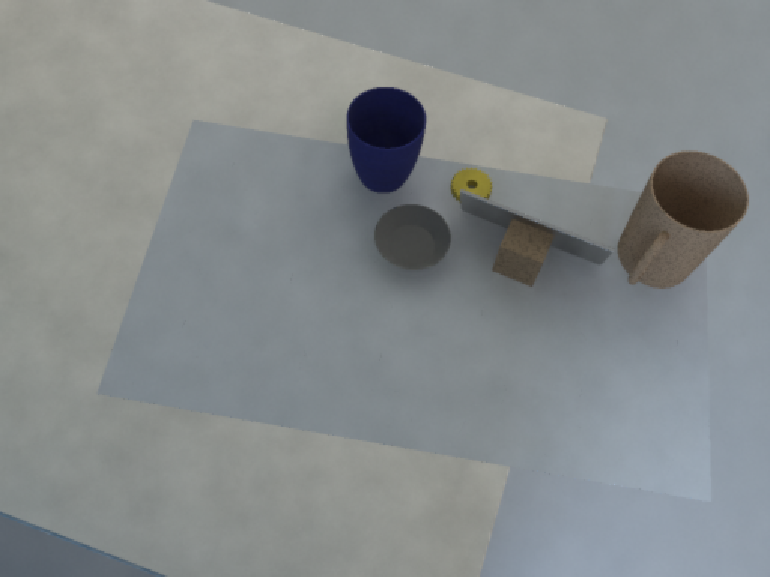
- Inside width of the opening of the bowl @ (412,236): 0.082m
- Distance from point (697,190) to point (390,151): 0.333m
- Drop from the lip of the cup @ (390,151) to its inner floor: 0.100m
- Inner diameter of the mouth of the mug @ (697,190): 0.094m
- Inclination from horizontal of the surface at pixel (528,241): 0°
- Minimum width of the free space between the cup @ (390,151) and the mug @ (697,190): 0.236m
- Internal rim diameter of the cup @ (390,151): 0.081m
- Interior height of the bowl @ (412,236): 0.019m
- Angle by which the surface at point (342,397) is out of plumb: 90°
